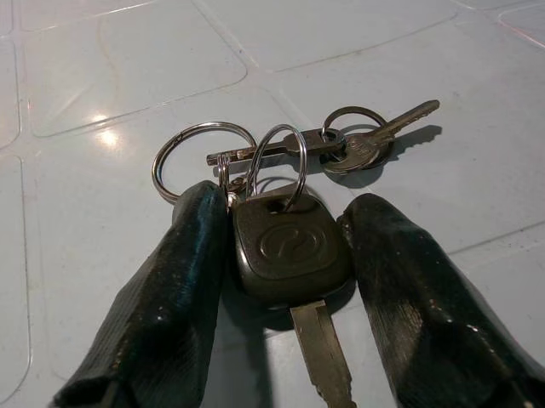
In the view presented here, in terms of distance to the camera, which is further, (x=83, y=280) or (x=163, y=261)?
(x=83, y=280)

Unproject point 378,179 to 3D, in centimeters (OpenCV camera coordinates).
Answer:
(3.6, -0.8, 11.9)

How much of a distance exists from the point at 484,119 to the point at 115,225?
0.462 feet

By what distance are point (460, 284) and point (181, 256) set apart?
0.173ft

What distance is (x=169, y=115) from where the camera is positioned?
0.146 m

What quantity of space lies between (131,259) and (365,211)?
0.072m

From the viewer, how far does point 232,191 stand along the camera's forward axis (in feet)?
0.382

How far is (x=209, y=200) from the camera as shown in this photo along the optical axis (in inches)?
3.71

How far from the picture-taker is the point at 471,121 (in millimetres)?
132

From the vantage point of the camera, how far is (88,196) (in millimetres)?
124

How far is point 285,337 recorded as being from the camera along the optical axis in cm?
9.1

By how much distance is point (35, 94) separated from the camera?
161 millimetres

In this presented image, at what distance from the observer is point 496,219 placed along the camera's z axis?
0.353ft

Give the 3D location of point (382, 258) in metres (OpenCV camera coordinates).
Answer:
(0.025, 0.013, 0.077)

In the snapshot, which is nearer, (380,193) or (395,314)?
(395,314)

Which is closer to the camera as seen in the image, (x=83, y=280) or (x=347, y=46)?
(x=83, y=280)

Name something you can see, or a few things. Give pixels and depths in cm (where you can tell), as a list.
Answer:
- big ring [192, 158]
- black-headed key [287, 247]: 9.3 cm

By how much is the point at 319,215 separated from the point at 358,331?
0.033 meters
